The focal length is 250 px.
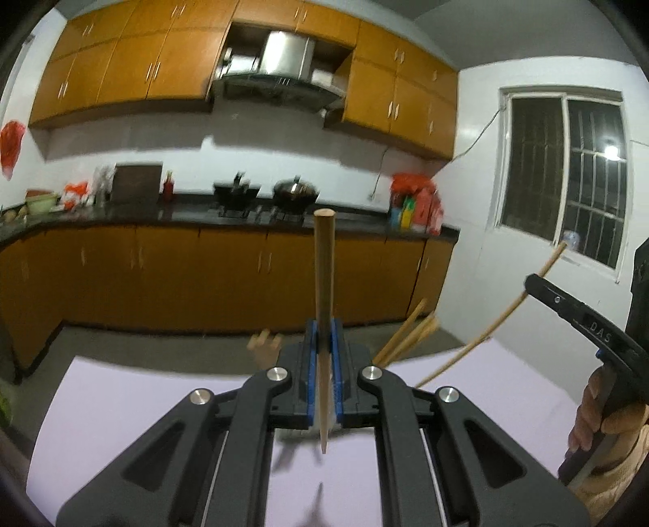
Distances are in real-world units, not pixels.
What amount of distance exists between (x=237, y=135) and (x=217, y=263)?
3.289 feet

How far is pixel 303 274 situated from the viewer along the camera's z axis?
1.54 m

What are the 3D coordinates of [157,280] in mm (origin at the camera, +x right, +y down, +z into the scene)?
(-961, 88, 1209)

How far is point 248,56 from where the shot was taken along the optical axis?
4.493 ft

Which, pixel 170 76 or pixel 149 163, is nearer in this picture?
pixel 170 76

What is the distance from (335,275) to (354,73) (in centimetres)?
146.3

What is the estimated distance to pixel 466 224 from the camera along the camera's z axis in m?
1.87

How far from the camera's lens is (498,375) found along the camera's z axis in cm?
52.9

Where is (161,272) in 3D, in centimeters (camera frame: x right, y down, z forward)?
(-92.6, 4.0, 120.4)

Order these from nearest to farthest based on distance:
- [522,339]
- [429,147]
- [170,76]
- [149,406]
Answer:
1. [149,406]
2. [170,76]
3. [522,339]
4. [429,147]

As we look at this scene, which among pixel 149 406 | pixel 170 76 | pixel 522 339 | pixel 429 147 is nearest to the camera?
pixel 149 406

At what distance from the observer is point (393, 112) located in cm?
159.6

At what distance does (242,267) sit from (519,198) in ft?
6.96

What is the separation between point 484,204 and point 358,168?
3.692 feet

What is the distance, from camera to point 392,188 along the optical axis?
2.17 metres

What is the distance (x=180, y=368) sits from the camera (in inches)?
44.57

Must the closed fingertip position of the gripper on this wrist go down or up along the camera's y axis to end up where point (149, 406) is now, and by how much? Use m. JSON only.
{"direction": "down", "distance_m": 0.215}

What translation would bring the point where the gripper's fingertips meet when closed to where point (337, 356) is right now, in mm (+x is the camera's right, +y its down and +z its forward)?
(6, 1, -38)

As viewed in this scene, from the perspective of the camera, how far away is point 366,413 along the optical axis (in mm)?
67

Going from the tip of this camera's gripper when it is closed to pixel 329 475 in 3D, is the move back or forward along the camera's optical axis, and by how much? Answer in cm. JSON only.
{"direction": "forward", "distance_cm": 14.4}

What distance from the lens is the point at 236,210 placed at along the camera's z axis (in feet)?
4.86

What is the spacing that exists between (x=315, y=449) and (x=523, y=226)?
2.08 m

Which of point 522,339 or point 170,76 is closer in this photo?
point 170,76

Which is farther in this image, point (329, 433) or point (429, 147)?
point (429, 147)

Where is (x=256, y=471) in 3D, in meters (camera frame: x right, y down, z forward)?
(-0.016, 0.049, 0.043)

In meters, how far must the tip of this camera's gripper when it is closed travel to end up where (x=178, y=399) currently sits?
0.40

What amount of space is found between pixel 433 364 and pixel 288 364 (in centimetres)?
62.2
